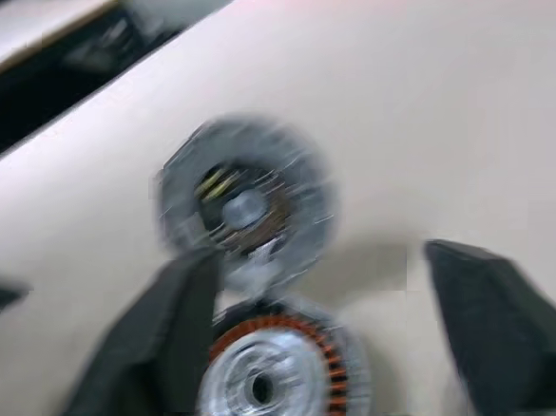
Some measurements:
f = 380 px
Question: So how far away from us is the spot at (178, 334) in this picture?
Answer: Its depth is about 6.8 cm.

Question: So how far away from us is the spot at (207, 404) in this picture?
Answer: Its depth is about 16.2 cm.

Question: So how far away from us is the spot at (291, 304) in this picture?
Answer: Its depth is about 18.2 cm.

Question: So how far away from us is the spot at (289, 358) in this picture?
Answer: Its depth is about 16.5 cm.

